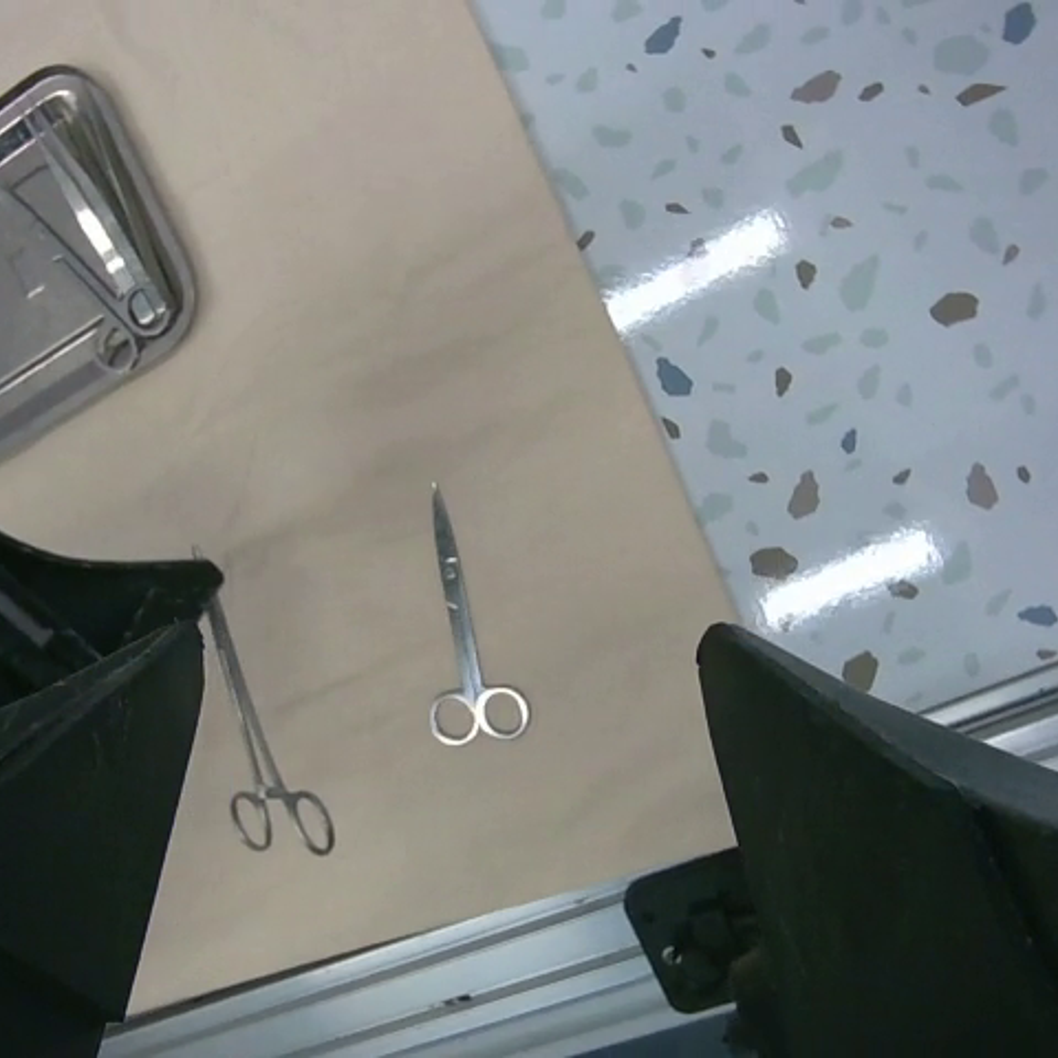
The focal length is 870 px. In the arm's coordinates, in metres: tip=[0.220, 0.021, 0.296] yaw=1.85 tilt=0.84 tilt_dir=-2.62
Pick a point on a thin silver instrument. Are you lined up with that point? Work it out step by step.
Thin silver instrument: pixel (472, 695)
Going straight down, the gripper lands at: (605, 538)
Offset right in the picture ≈ -0.067 m
Offset up in the picture ≈ -0.082 m
Picture right, in the arm's axes = (cos(yaw), sin(yaw)) = (cos(1.85), sin(1.85)) = (-0.276, 0.961)
Picture up, in the arm's axes = (-sin(yaw), cos(yaw)) = (-0.961, -0.276)
Move = offset right × picture right + offset up × picture up = -0.067 × (-0.276, 0.961) + (-0.082) × (-0.961, -0.276) = (0.097, -0.042) m
Target = tip + move = (0.220, 0.021) + (0.097, -0.042) = (0.317, -0.021) m
Length of the move = √(0.097² + (-0.042)²) = 0.106 m
Lined up (within 0.02 m)? 0.106 ≥ 0.02, so no
